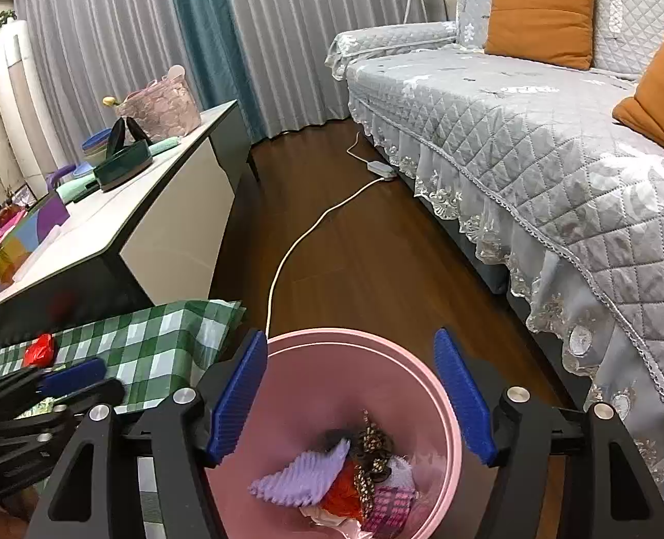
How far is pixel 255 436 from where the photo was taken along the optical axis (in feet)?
1.078

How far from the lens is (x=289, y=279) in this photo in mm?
822

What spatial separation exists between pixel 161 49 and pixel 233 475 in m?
2.231

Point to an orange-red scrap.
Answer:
(345, 494)

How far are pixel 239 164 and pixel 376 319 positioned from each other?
75.2 cm

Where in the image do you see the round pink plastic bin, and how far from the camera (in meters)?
[350, 431], 0.383 meters

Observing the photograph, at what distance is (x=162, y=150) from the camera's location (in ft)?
2.117

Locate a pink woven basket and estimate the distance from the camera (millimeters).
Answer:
(160, 109), 677 millimeters

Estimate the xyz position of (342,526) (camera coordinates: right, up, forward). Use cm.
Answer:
(0.9, -37.6, 34.7)

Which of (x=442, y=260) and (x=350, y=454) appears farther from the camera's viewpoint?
(x=442, y=260)

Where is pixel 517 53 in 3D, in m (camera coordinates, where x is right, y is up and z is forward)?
(0.620, 0.728, 0.742)

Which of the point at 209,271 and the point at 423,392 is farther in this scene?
the point at 209,271

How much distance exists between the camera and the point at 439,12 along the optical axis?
4.813 feet

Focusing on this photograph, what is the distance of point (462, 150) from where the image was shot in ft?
1.554

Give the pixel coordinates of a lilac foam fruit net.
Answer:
[298, 478]

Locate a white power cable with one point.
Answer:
[309,231]

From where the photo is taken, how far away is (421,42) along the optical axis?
1.242 metres

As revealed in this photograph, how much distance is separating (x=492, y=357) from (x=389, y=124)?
710 millimetres

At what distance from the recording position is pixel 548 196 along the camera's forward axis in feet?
0.969

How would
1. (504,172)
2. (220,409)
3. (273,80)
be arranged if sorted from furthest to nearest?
(273,80) → (504,172) → (220,409)

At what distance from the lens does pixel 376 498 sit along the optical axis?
1.044 feet

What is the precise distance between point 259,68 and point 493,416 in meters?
2.150

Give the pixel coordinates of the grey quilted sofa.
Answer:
[581,165]
